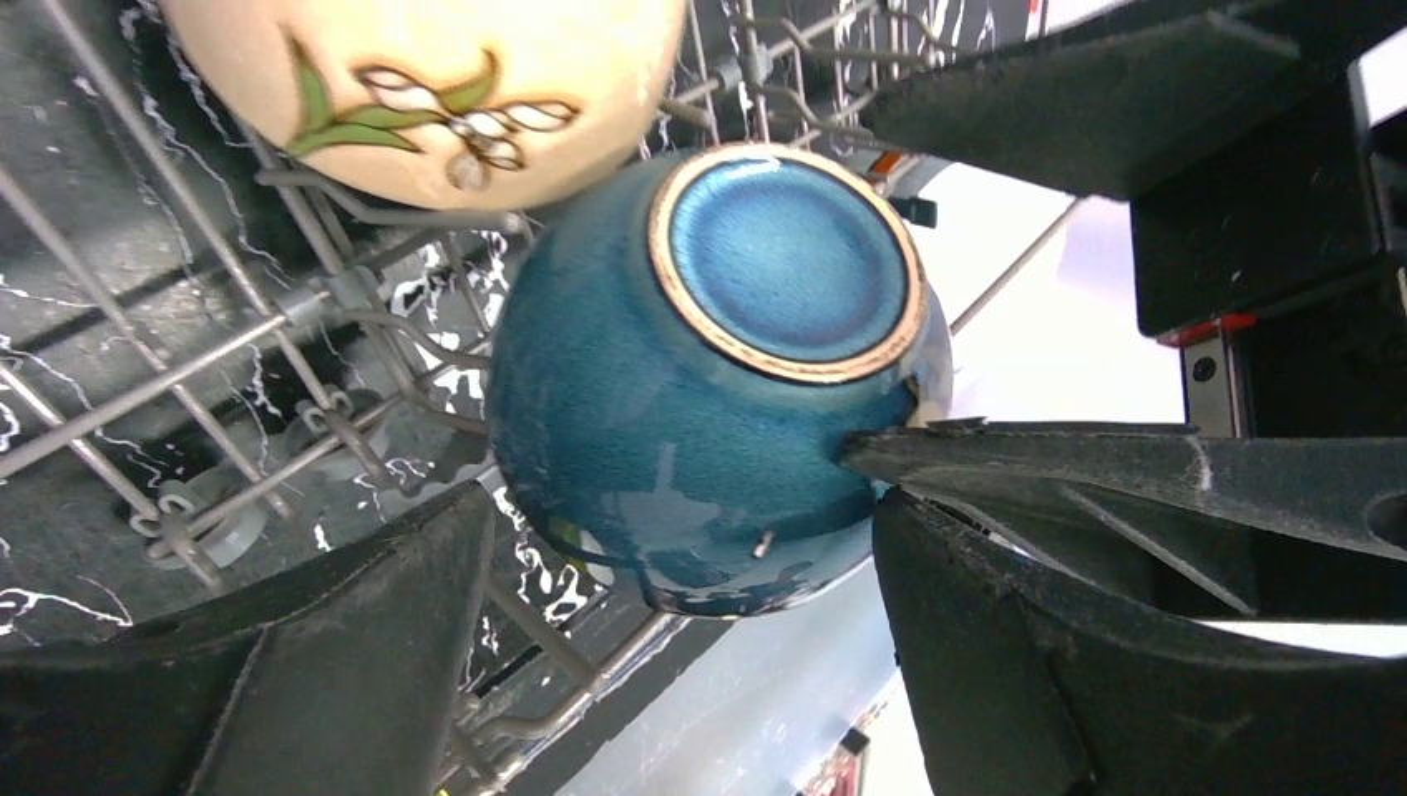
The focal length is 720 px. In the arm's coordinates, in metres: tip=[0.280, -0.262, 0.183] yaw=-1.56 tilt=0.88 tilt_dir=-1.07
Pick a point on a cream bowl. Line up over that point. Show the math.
Cream bowl: at (432, 67)
Spot straight below the gripper: (679, 490)
Gap right in the image ≈ -0.017 m
Gap up in the image ≈ 0.079 m
Image right, in the arm's axes = (cos(yaw), sin(yaw)) = (cos(-1.56), sin(-1.56)) = (0.011, -1.000)
Image up, in the arm's axes = (-sin(yaw), cos(yaw)) = (1.000, 0.011)
Move = gap right × image right + gap up × image up = -0.017 × (0.011, -1.000) + 0.079 × (1.000, 0.011) = (0.079, 0.018) m
Target = tip + move = (0.280, -0.262) + (0.079, 0.018) = (0.359, -0.244) m
Length of the move = √(0.079² + 0.018²) = 0.081 m
Lined up already (within 0.02 m)? 0.081 ≥ 0.02, so no
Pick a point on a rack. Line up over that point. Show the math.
Rack: at (166, 382)
Spot straight below the gripper: (679, 490)
Gap right in the image ≈ -0.060 m
Gap up in the image ≈ 0.003 m
Image right, in the arm's axes = (cos(yaw), sin(yaw)) = (cos(-1.56), sin(-1.56)) = (0.011, -1.000)
Image up, in the arm's axes = (-sin(yaw), cos(yaw)) = (1.000, 0.011)
Move = gap right × image right + gap up × image up = -0.060 × (0.011, -1.000) + 0.003 × (1.000, 0.011) = (0.002, 0.060) m
Target = tip + move = (0.280, -0.262) + (0.002, 0.060) = (0.282, -0.202) m
Length of the move = √(0.002² + 0.060²) = 0.060 m
Lined up already (within 0.02 m)? 0.060 ≥ 0.02, so no
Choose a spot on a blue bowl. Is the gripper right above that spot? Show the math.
Blue bowl: at (664, 415)
Spot straight below the gripper: (679, 490)
Gap right in the image ≈ -0.004 m
Gap up in the image ≈ 0.019 m
Image right, in the arm's axes = (cos(yaw), sin(yaw)) = (cos(-1.56), sin(-1.56)) = (0.011, -1.000)
Image up, in the arm's axes = (-sin(yaw), cos(yaw)) = (1.000, 0.011)
Move = gap right × image right + gap up × image up = -0.004 × (0.011, -1.000) + 0.019 × (1.000, 0.011) = (0.019, 0.004) m
Target = tip + move = (0.280, -0.262) + (0.019, 0.004) = (0.299, -0.258) m
Length of the move = √(0.019² + 0.004²) = 0.019 m
Lined up (within 0.02 m)? 0.019 < 0.02, so yes
